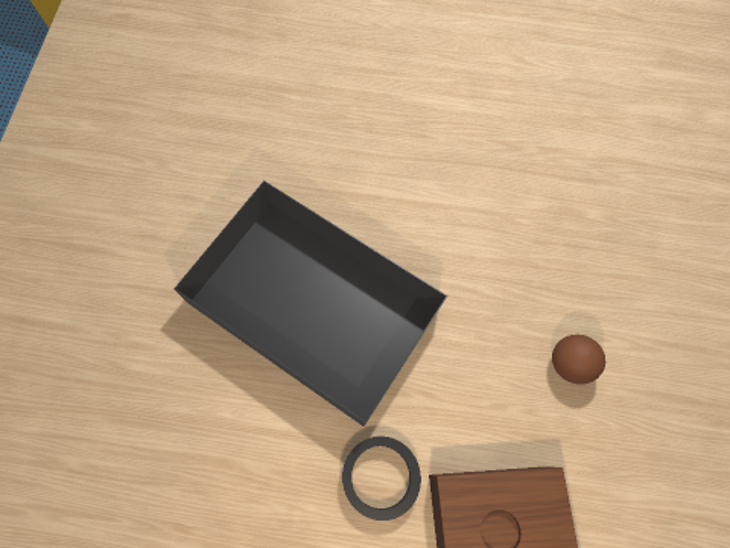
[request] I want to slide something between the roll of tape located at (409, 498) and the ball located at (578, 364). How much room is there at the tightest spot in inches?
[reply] 8.8 inches
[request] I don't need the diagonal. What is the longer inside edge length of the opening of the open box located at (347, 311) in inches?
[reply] 11.9 inches
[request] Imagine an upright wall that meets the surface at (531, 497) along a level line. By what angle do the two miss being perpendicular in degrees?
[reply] 0°
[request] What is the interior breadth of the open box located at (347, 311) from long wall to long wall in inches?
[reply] 7.6 inches
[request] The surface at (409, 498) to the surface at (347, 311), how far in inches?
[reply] 10.3 inches
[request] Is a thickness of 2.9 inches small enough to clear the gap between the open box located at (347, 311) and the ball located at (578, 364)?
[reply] yep
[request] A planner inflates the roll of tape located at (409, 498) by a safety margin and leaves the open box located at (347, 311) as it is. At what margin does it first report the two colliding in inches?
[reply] 0.6 inches
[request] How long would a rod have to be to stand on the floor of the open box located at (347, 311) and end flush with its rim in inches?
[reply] 2.7 inches
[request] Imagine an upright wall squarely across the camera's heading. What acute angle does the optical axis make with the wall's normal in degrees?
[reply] 71°
